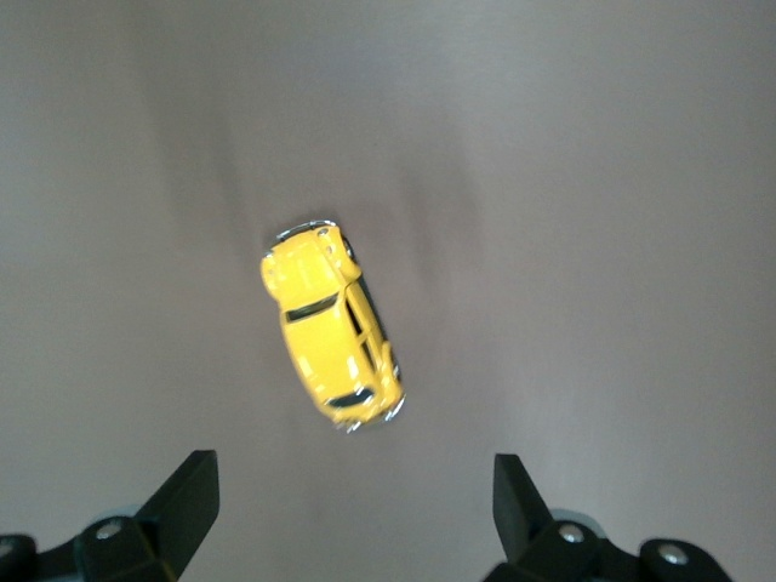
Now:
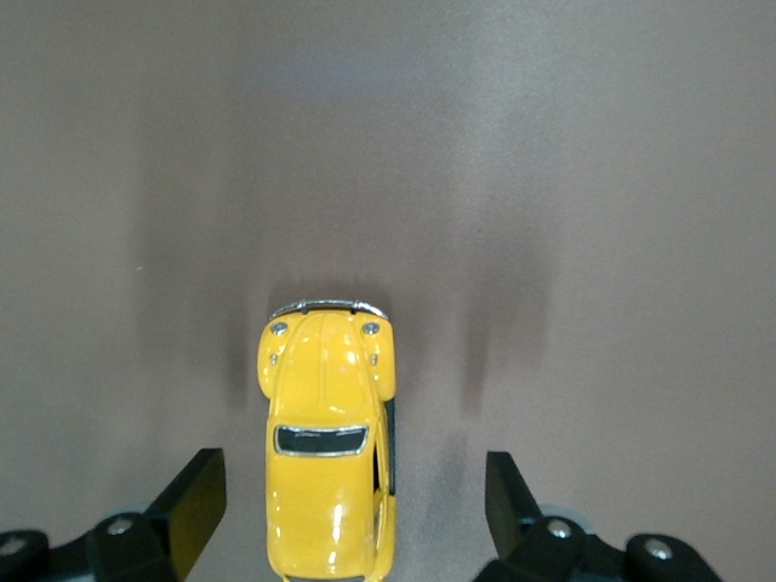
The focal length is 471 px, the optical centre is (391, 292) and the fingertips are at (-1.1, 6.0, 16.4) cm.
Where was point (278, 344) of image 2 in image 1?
[272, 264]
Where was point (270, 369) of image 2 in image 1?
[273, 281]
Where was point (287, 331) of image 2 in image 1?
[276, 254]
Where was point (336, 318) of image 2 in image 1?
[302, 235]
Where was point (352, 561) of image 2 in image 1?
[365, 378]
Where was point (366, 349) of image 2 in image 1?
[323, 245]
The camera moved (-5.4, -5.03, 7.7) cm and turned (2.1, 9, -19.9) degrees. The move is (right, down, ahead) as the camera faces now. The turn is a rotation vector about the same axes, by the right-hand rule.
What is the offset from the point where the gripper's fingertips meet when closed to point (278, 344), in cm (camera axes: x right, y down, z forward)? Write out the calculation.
Match in image 1: (272, 264)
Lens distortion: small
Without the rotation = (272, 264) rotated by (-2.1, -9, 19.9) degrees = (206, 226)
Shift in y = 226 - 344 = -118 px
Pixels from centre = 226 - 292 = -66 px
Depth = (focal length * move down - pixels from centre * move ahead) / shift = (471 * (-5.03) - (-66) * 7.7) / (-118) = (-2369.13 - (-508.2)) / (-118) = -1860.93 / (-118) = 15.8 cm
Right of the camera = (x - centre x) * depth / focal length = (278 - 391) * 15.8 / 471 = -3.8 cm
Down from the camera = (y - centre y) * depth / focal length = (344 - 292) * 15.8 / 471 = 1.7 cm
Offset = (right, down, depth) - fingertips = (-3.8, 1.7, 15.8) - (-1.1, 6.0, 16.4) = (-2.7, -4.3, -0.6) cm
Between the fingers? no
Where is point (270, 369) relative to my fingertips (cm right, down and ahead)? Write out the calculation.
Match in image 1: (273, 281)
Lens distortion: small
Without the rotation = (273, 281) rotated by (-2.1, -9, 19.9) degrees = (201, 243)
Shift in y = 243 - 369 = -126 px
Pixels from centre = 243 - 292 = -49 px
Depth = (focal length * move down - pixels from centre * move ahead) / shift = (471 * (-5.03) - (-49) * 7.7) / (-126) = (-2369.13 - (-377.3)) / (-126) = -1991.83 / (-126) = 15.8 cm
Right of the camera = (x - centre x) * depth / focal length = (270 - 391) * 15.8 / 471 = -4.1 cm
Down from the camera = (y - centre y) * depth / focal length = (369 - 292) * 15.8 / 471 = 2.6 cm
Offset = (right, down, depth) - fingertips = (-4.1, 2.6, 15.8) - (-1.1, 6.0, 16.4) = (-3.0, -3.4, -0.6) cm
Between the fingers? no
